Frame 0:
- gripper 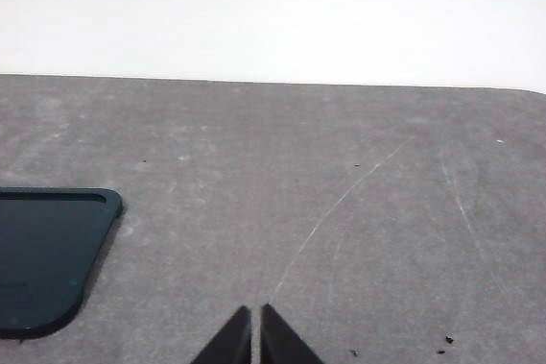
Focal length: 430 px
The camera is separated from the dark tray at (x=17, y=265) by 30.1 centimetres.
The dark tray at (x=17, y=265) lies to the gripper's left.
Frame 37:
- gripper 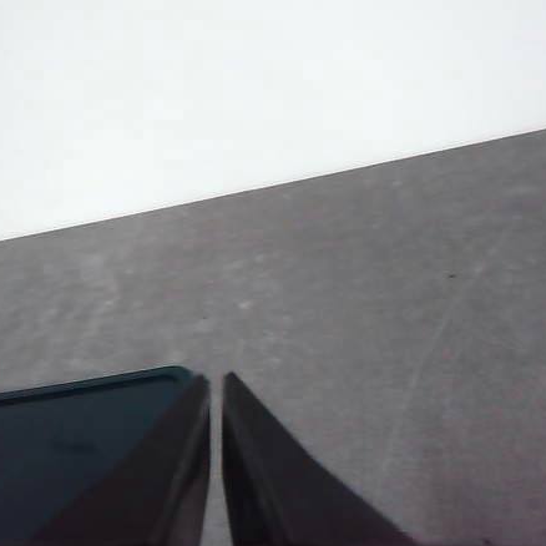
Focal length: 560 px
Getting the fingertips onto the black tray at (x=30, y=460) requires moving 13.4 centimetres left, 21.7 centimetres down and 22.8 centimetres forward.
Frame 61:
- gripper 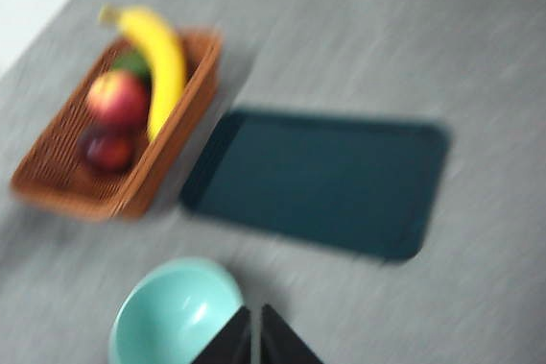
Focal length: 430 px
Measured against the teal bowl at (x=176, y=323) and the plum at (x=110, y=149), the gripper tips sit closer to the teal bowl.
